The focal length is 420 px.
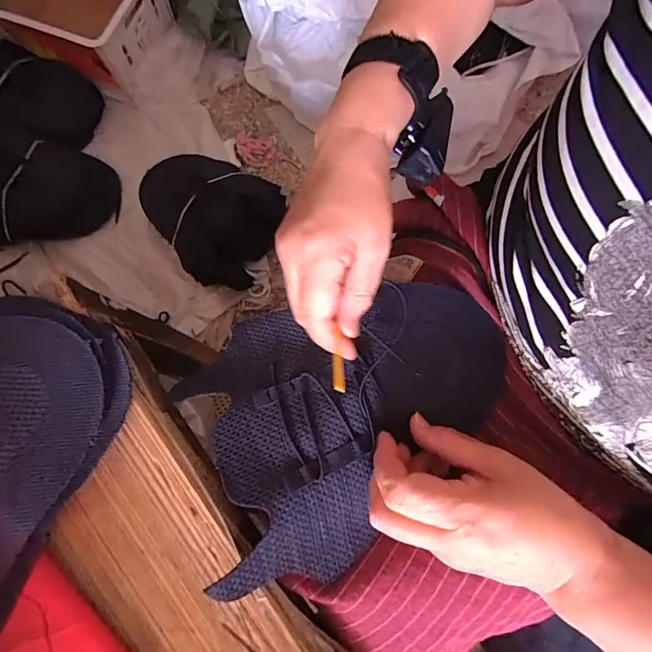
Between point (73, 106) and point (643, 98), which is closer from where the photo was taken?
point (643, 98)

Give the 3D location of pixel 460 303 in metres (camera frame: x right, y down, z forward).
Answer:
(0.104, -0.018, 0.324)

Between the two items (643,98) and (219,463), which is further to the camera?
(219,463)

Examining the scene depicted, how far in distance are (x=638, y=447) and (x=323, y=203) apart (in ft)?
0.78

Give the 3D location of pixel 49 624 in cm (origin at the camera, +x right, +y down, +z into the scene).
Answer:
(-17.6, 19.0, 26.7)

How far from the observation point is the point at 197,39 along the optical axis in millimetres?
941

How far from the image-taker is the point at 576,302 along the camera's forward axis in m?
0.23

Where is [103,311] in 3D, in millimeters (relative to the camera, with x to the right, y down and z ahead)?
(-197, -13, 371)

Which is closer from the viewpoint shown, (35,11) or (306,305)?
(306,305)

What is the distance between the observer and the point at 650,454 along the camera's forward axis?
0.802ft

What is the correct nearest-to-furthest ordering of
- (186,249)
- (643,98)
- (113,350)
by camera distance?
(643,98), (113,350), (186,249)

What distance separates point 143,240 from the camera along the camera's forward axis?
2.657ft

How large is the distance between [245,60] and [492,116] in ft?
1.78

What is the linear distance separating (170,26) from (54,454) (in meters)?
0.97

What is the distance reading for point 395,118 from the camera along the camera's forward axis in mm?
273

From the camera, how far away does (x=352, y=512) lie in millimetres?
289

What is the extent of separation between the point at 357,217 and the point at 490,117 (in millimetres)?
701

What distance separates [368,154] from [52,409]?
26.8 cm

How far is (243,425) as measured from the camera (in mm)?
299

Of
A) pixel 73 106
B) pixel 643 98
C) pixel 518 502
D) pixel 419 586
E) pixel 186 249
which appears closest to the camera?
pixel 643 98

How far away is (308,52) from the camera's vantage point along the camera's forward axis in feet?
2.83

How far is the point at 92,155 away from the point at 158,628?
89.1 cm

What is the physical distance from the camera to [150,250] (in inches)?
31.91
